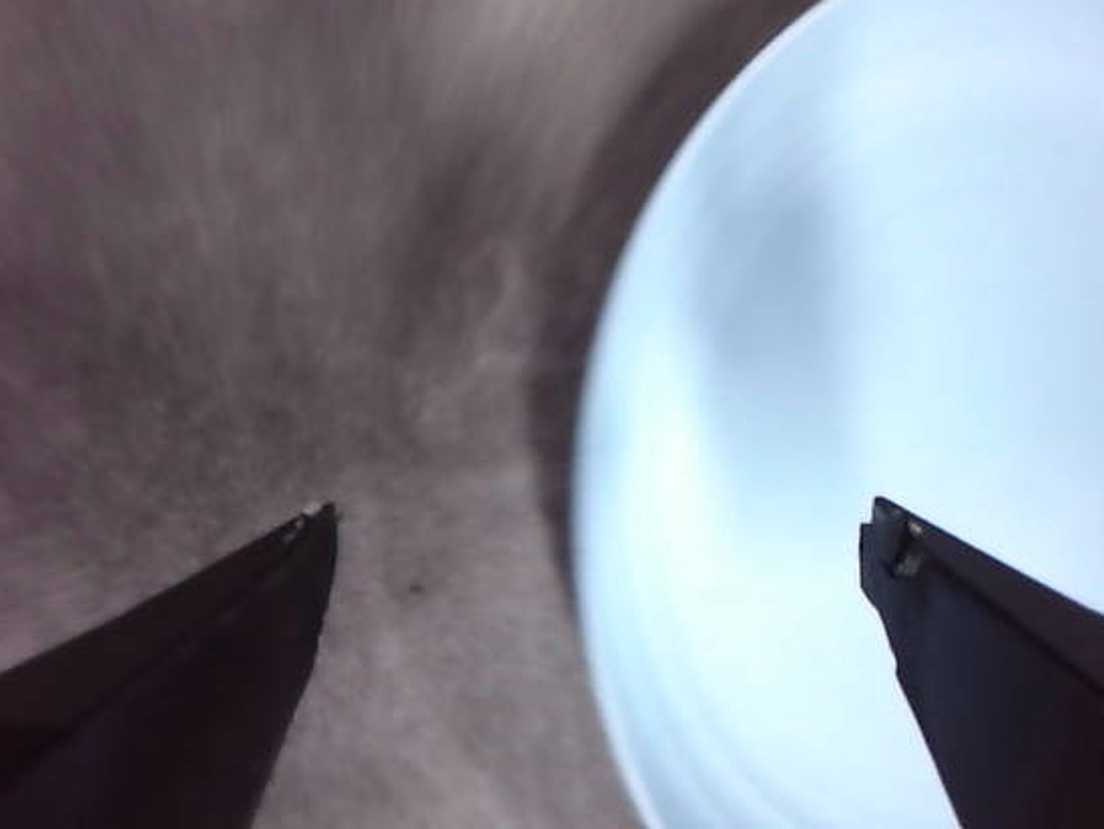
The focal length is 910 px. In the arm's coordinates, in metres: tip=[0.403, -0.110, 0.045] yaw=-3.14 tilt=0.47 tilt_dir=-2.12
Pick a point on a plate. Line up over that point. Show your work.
Plate: pixel (922, 275)
Spot straight below the gripper: (558, 506)
Offset right in the image ≈ 0.070 m
Offset up in the image ≈ 0.042 m
Image right, in the arm's axes = (cos(yaw), sin(yaw)) = (cos(-3.14), sin(-3.14)) = (-1.000, -0.002)
Image up, in the arm's axes = (-sin(yaw), cos(yaw)) = (0.002, -1.000)
Move = offset right · image right + offset up · image up = 0.070 · (-1.000, -0.002) + 0.042 · (0.002, -1.000) = (-0.070, -0.042) m
New position = tip + move = (0.403, -0.110) + (-0.070, -0.042) = (0.333, -0.152) m
Distance to move = √((-0.070)² + (-0.042)²) = 0.082 m
Lined up before the move (within 0.02 m)? 0.082 ≥ 0.02, so no
